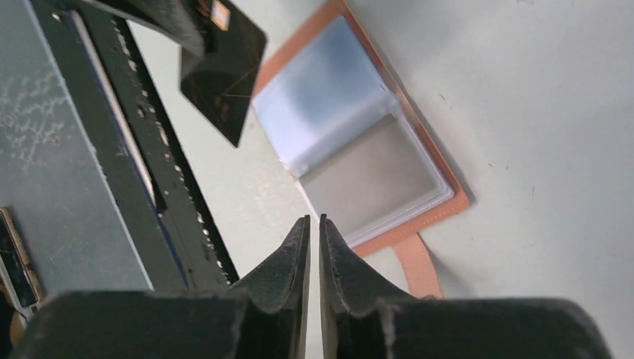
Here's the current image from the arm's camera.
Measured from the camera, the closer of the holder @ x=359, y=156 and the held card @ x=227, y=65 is the held card.
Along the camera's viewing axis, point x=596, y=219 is 0.18 m out.
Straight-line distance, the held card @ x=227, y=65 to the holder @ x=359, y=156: 0.10 m.
